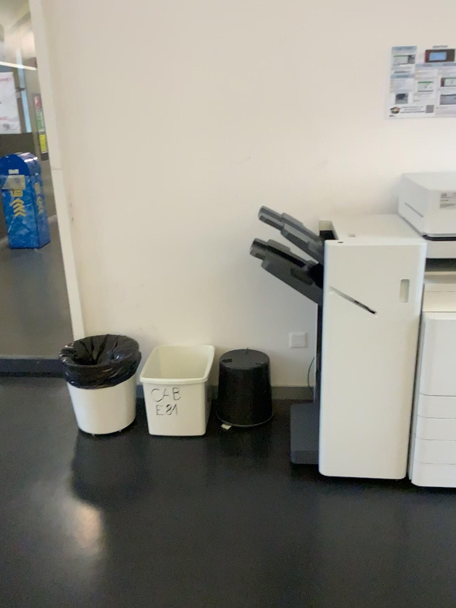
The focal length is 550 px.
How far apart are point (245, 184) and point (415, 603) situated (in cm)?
181

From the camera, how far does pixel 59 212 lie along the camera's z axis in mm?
2685

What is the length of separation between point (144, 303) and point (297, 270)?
39.9 inches

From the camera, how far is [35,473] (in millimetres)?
2384

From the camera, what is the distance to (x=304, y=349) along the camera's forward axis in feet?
9.39

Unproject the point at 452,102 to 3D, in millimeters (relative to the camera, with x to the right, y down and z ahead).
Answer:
(980, -884, 2391)

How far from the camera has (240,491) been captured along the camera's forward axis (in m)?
2.22

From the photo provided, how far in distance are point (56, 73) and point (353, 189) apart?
1.45 metres

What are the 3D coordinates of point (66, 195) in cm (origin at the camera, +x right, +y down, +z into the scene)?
(-78, -53, 267)

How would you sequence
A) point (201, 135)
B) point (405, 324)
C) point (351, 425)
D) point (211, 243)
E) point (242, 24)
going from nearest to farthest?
point (405, 324)
point (351, 425)
point (242, 24)
point (201, 135)
point (211, 243)

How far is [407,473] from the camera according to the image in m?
2.20

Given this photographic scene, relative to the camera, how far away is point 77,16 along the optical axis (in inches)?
95.0

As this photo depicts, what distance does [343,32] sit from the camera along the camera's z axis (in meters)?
2.34

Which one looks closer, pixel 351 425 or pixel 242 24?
pixel 351 425

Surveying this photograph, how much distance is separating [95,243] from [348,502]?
168 cm

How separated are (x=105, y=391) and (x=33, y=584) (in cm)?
91

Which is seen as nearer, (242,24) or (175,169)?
(242,24)

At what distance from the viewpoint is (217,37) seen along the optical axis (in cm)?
239

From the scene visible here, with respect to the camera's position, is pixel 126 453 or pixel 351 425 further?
pixel 126 453

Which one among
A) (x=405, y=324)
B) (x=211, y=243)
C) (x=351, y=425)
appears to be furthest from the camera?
(x=211, y=243)

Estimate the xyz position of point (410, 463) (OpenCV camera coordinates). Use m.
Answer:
(0.73, 0.64, 2.18)

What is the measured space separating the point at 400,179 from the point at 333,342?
0.78 metres

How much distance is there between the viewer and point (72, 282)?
2.83 meters
